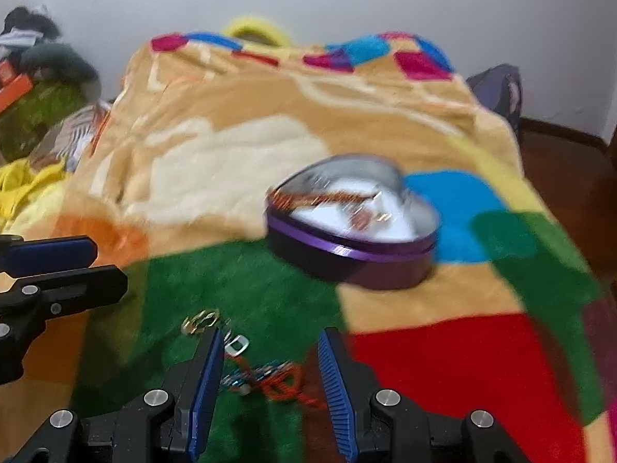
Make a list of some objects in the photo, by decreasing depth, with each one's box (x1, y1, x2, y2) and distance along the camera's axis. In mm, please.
1. orange bracelet: [267, 189, 378, 211], 182 mm
2. purple heart-shaped tin: [266, 154, 440, 290], 163 mm
3. orange bracelet: [229, 356, 327, 410], 142 mm

